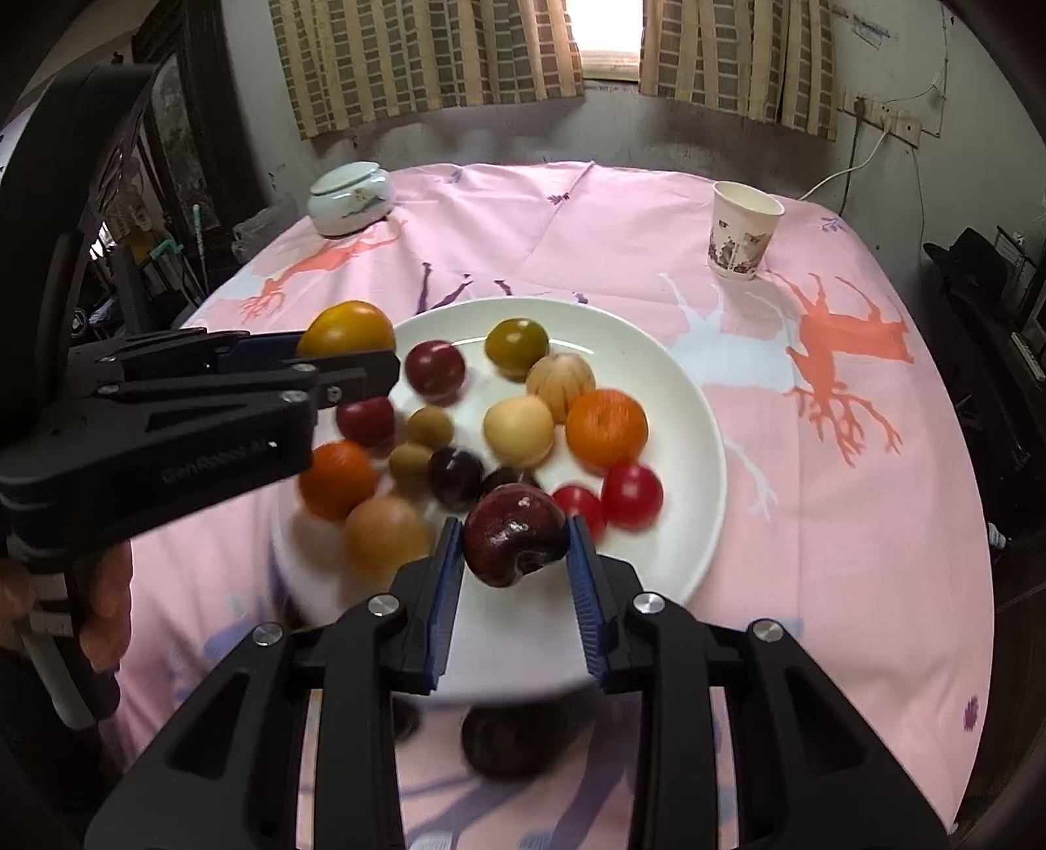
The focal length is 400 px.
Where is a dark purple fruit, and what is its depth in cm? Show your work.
Pixel: (506, 470)
Opposite edges: (482, 482), (533, 476)
Size in pixels = sqrt((533 - 482)**2 + (482 - 476)**2) = 51 px
Actual size ~ 2.6 cm
Depth = focal length * actual size / size in pixels = 400 * 2.6 / 51 = 20.4 cm
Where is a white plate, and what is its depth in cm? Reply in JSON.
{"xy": [517, 645], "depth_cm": 17.0}
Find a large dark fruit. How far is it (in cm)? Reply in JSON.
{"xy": [517, 529], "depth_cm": 10.8}
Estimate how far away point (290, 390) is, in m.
0.09
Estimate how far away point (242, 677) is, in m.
0.05
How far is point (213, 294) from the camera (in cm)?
44.8
